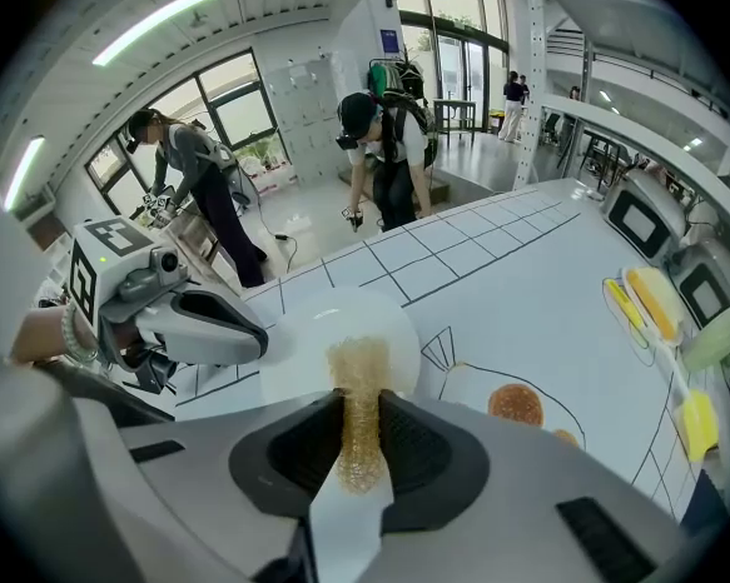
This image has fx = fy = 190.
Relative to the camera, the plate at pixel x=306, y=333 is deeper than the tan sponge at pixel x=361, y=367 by 0.09 metres.
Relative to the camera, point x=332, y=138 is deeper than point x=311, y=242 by 0.63 metres.
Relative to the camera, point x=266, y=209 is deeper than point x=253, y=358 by 2.43 metres.
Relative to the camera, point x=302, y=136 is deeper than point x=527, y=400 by 2.15 metres.
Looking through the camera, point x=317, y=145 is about 2.42 metres away.
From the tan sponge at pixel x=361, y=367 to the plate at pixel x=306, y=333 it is 0.11 metres.
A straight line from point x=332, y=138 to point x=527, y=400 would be 3.37 metres long.
